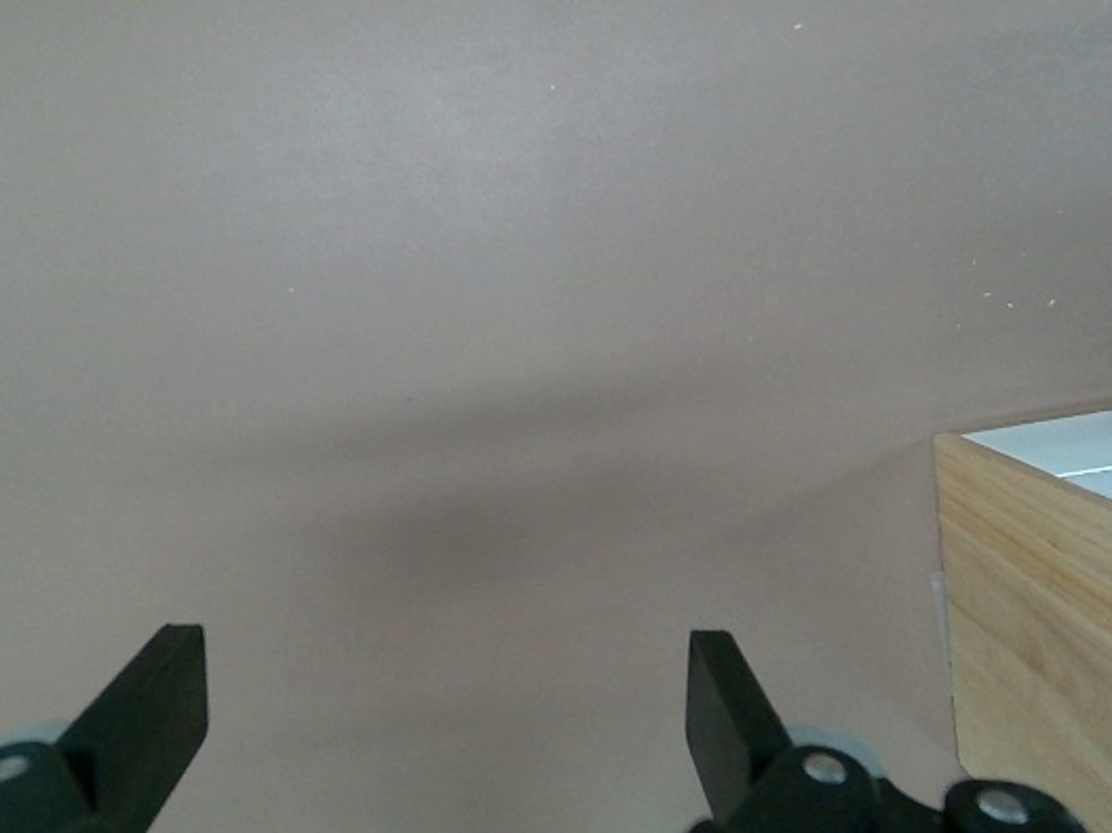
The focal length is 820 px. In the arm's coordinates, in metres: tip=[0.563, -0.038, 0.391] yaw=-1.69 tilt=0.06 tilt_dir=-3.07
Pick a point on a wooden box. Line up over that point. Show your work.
Wooden box: at (1056, 507)
Going straight down, the gripper lands at: (481, 339)
Offset right in the picture ≈ 0.330 m
Offset up in the picture ≈ -0.088 m
Picture right, in the arm's axes = (cos(yaw), sin(yaw)) = (cos(-1.69), sin(-1.69)) = (-0.119, -0.993)
Picture up, in the arm's axes = (-sin(yaw), cos(yaw)) = (0.993, -0.119)
Move = offset right · picture right + offset up · picture up = 0.330 · (-0.119, -0.993) + (-0.088) · (0.993, -0.119) = (-0.127, -0.317) m
Target = tip + move = (0.563, -0.038) + (-0.127, -0.317) = (0.436, -0.355) m
Distance to move = √((-0.127)² + (-0.317)²) = 0.341 m
Already lined up (within 0.02 m)? 0.341 ≥ 0.02, so no
